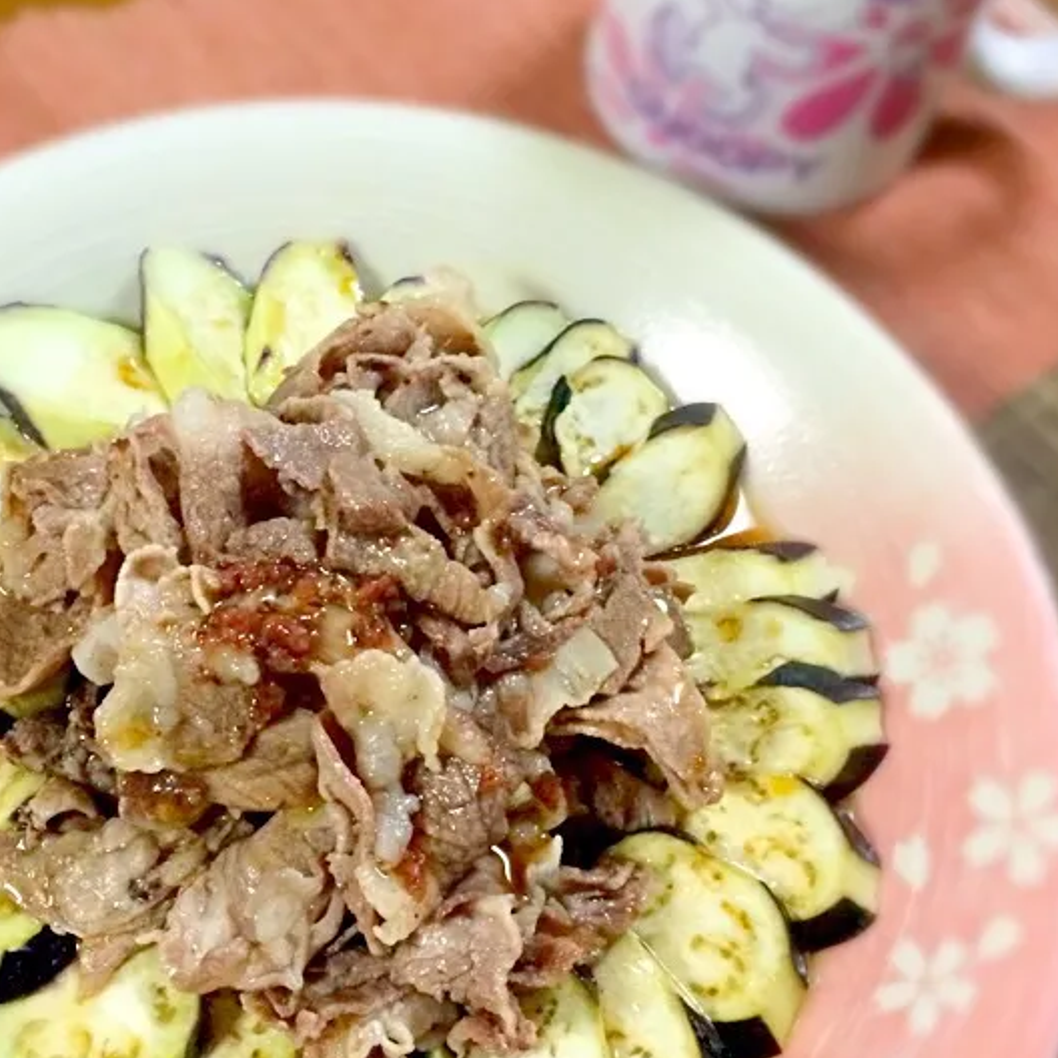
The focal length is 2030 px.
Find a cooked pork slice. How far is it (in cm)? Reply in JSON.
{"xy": [255, 910], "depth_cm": 39.7}
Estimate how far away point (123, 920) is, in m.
0.399
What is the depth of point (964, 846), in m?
0.422
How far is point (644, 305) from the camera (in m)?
0.472
